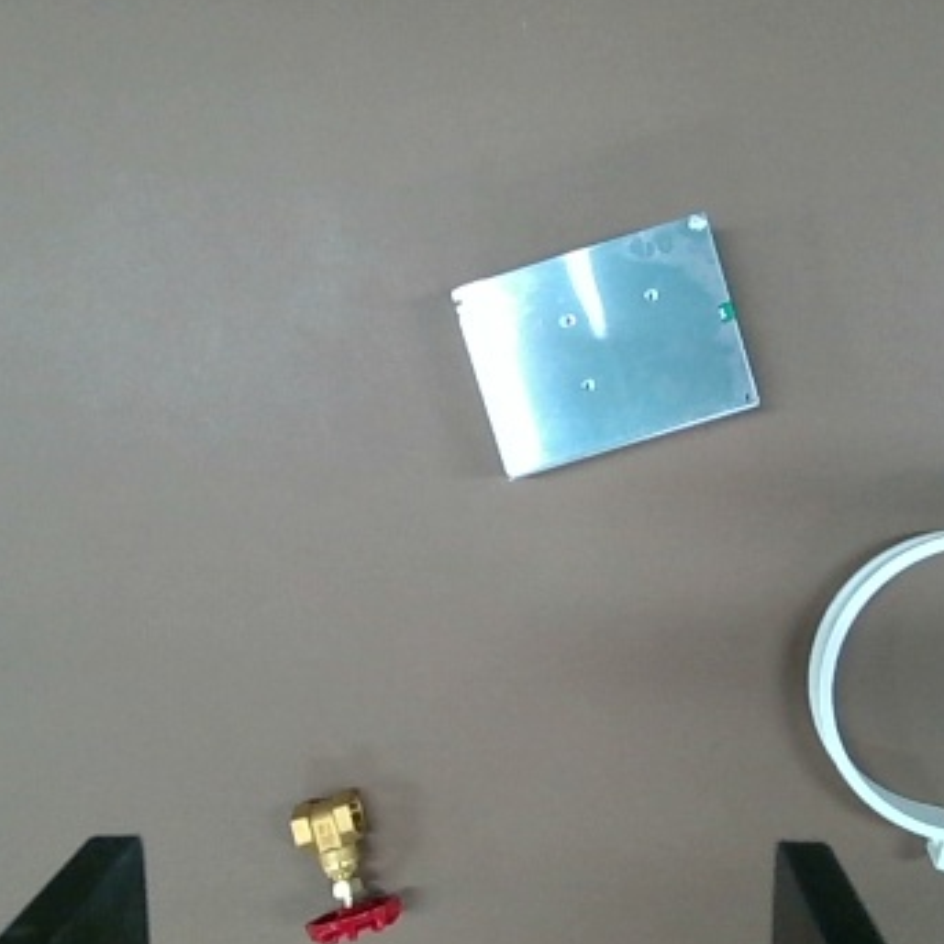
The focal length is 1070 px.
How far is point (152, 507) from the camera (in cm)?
58.1
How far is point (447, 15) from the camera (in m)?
0.55
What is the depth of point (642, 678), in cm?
57.9
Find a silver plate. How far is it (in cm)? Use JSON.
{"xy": [606, 348], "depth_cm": 52.5}
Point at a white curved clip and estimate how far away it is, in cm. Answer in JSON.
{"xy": [931, 821], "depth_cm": 55.6}
